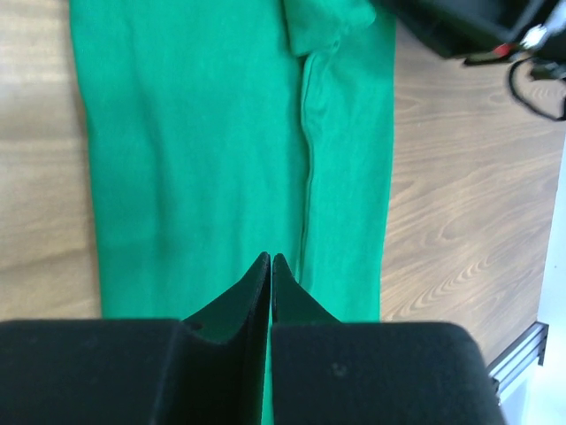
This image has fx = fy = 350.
Along the camera's depth axis, how much farther is pixel 368,213 than pixel 346,13, in m?
=> 0.096 m
Quick sanity check: pixel 14,52 more than 0.11 m out from the camera? Answer yes or no.
=> yes
Need depth of pixel 110,237 from the camera. I need it in m.
=> 0.176 m
Compute the depth of pixel 375,90 in camera coordinates. I need it in m.
=> 0.275 m
Compared with pixel 225,236, is pixel 17,149 closer to the camera? Answer yes or no.
=> yes
